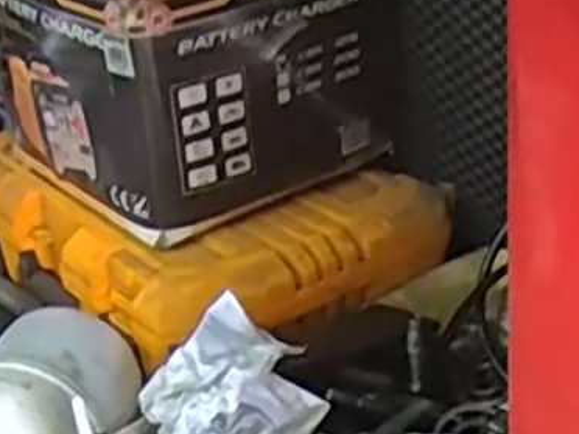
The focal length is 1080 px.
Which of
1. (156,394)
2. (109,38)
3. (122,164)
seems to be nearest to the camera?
(156,394)

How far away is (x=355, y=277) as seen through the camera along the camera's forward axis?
90.4 centimetres

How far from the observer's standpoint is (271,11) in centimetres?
87.4

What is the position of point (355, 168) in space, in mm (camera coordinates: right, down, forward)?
(61, -45, 1006)

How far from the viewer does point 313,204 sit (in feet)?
3.138

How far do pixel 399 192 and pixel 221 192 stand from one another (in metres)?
0.162

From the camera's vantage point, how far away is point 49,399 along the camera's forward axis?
75.4cm

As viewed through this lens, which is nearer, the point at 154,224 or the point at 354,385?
the point at 354,385

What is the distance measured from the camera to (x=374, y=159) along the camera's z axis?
1.016 metres

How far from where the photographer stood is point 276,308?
0.873 m

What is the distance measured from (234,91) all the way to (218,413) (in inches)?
11.50

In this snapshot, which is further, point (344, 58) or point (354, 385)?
point (344, 58)

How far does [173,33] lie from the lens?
2.712 feet

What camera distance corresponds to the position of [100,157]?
3.070 feet

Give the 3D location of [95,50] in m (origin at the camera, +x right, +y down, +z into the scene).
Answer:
(-0.158, -0.136, 0.878)

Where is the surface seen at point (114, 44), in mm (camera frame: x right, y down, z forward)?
(-135, -134, 832)

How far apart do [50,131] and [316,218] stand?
0.839 feet

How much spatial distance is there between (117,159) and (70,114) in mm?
63

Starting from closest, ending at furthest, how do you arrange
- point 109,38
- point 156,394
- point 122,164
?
1. point 156,394
2. point 109,38
3. point 122,164

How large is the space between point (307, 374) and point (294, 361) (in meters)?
0.020

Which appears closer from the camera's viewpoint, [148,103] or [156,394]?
[156,394]

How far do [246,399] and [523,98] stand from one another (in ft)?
1.387

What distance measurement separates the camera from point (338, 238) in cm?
90.6
